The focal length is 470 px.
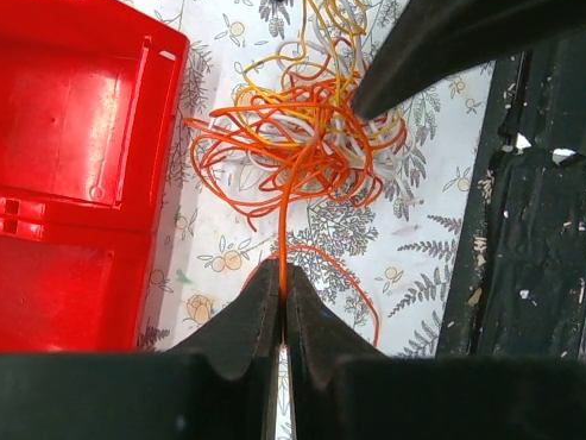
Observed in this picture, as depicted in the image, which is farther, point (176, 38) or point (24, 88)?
point (24, 88)

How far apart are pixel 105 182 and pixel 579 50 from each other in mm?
319

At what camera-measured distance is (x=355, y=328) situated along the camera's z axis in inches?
11.81

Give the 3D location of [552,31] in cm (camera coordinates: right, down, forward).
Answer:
(7.2, -5.3, 12.9)

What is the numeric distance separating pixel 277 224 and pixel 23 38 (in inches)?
7.98

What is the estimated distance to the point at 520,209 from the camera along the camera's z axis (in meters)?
0.301

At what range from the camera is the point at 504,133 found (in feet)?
0.990

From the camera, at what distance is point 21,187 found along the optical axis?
306 millimetres

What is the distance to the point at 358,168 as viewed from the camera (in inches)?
11.55

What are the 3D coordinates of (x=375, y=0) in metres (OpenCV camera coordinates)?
(0.053, -0.142, 0.300)

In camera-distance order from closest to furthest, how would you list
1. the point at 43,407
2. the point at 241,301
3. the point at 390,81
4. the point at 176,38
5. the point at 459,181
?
the point at 43,407 < the point at 241,301 < the point at 390,81 < the point at 176,38 < the point at 459,181

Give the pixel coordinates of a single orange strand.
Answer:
[283, 214]

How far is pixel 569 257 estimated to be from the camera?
0.976 feet

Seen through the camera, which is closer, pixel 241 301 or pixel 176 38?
pixel 241 301

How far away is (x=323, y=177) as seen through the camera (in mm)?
289

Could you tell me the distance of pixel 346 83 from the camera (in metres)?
0.293

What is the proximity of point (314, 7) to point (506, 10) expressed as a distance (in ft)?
0.675

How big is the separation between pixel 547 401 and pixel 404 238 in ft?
0.893
